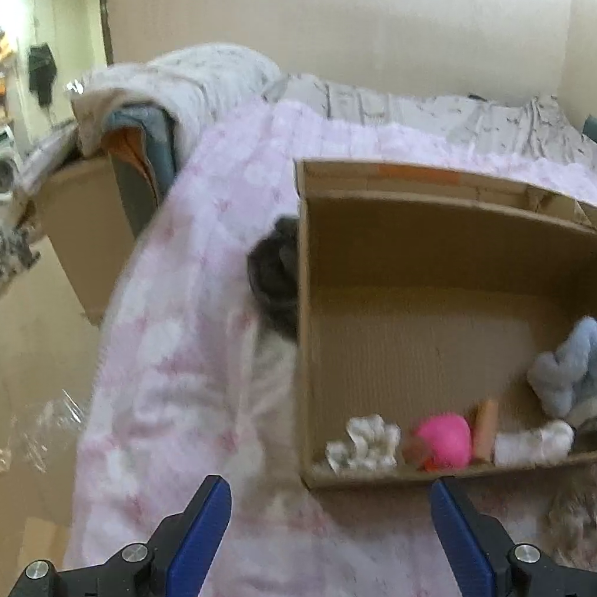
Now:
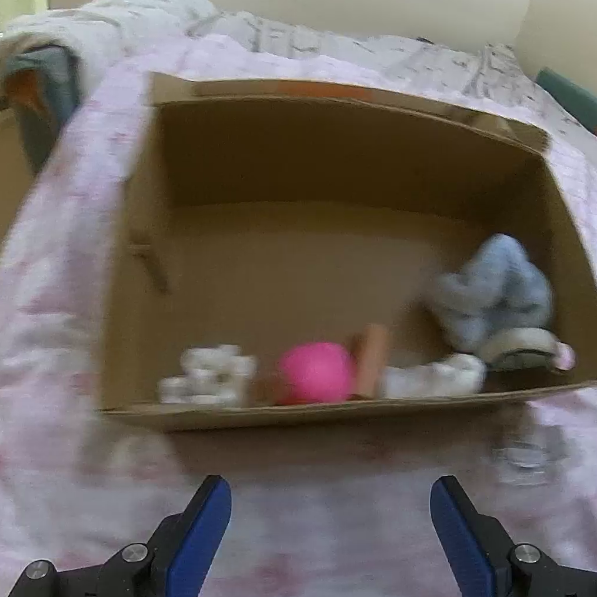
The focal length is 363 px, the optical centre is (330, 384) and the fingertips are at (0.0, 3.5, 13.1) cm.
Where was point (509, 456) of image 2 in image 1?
out of view
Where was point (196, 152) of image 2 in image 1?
[334, 242]
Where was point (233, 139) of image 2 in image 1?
[368, 234]
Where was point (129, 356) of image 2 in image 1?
[307, 426]
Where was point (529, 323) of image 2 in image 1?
out of view
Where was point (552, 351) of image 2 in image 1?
out of view
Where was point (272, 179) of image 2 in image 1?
[395, 268]
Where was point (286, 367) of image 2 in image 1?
[422, 436]
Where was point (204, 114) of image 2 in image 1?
[344, 209]
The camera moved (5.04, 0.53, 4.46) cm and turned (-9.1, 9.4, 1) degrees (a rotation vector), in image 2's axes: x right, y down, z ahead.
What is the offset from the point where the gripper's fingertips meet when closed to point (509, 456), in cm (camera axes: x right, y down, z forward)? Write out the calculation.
Same point in image 1: out of view, so can't triangulate
Estimated depth: about 21.9 cm
Right of the camera: about 12.0 cm
Down from the camera: about 4.8 cm
Offset = (right, down, depth) - fingertips = (12.0, 4.8, 21.9) - (0.0, 3.5, 13.1) = (12.0, 1.3, 8.8) cm
Would the fingertips close on that exact spot? no
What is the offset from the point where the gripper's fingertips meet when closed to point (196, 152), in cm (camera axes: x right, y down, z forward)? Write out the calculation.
Same point in image 1: (334, 242)
Lens distortion: too large to triangulate
Estimated depth: about 19.3 cm
Right of the camera: about -8.9 cm
Down from the camera: about -15.4 cm
Offset = (right, down, depth) - fingertips = (-8.9, -15.4, 19.3) - (0.0, 3.5, 13.1) = (-8.9, -18.9, 6.2) cm
Would the fingertips close on that exact spot? no
